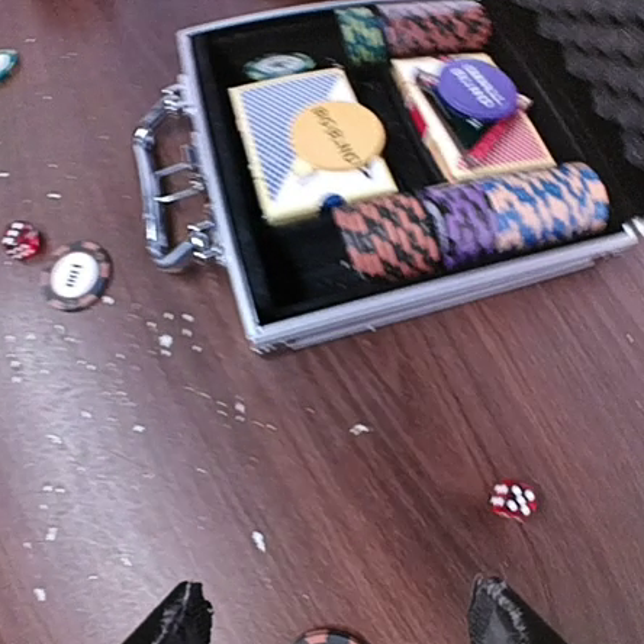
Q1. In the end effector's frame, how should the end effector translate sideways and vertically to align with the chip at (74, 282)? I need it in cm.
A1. left by 13.7 cm, up by 2.3 cm

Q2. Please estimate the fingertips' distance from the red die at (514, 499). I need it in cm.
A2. 13.9 cm

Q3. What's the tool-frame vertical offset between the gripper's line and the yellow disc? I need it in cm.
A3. up by 8.9 cm

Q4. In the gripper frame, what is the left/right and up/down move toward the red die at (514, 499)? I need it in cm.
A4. right by 8.0 cm, down by 6.0 cm

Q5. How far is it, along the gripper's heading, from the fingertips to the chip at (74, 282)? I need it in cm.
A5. 16.4 cm

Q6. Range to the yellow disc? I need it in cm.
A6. 23.2 cm

